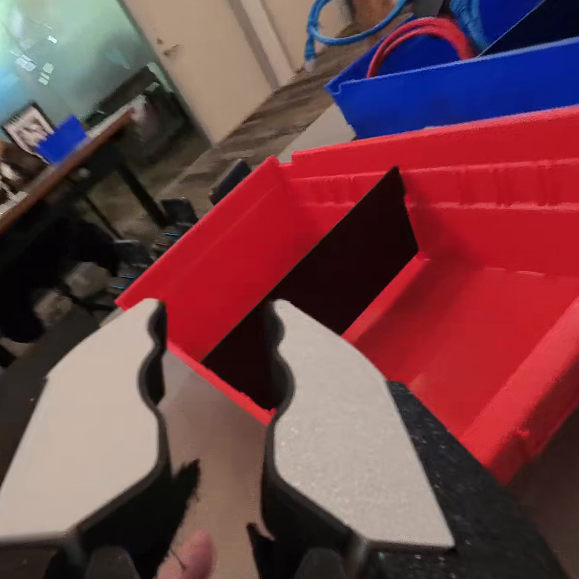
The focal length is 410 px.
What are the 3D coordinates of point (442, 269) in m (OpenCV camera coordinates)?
(0.110, -0.011, 0.346)

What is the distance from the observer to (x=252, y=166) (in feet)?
10.665

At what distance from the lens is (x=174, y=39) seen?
12.699 feet

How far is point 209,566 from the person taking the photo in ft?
0.765

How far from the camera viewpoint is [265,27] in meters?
4.337

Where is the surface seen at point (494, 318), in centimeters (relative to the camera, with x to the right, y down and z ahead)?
(12.4, 2.2, 29.0)

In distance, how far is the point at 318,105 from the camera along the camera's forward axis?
3464 millimetres

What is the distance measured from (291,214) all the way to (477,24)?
0.234m

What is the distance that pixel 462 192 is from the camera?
30.4cm

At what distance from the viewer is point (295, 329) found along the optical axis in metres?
0.112

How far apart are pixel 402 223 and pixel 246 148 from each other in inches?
139.77

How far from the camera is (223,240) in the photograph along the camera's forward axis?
401 millimetres

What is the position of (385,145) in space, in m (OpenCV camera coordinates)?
(0.061, -0.098, 0.323)

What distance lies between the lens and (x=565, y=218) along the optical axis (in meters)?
0.269
